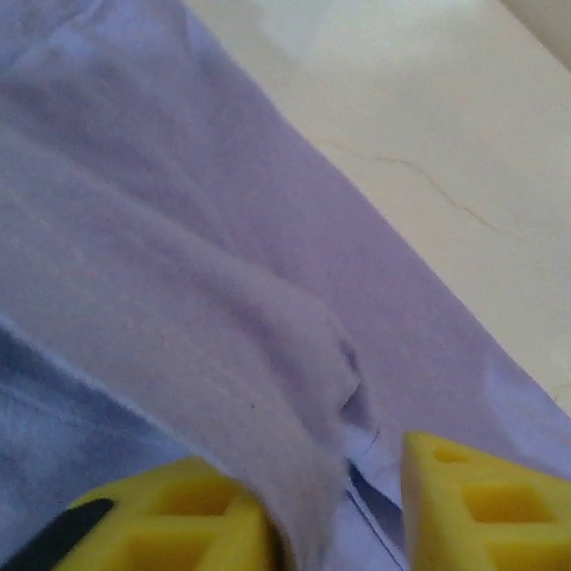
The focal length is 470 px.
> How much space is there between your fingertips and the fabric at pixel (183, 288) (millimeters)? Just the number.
104
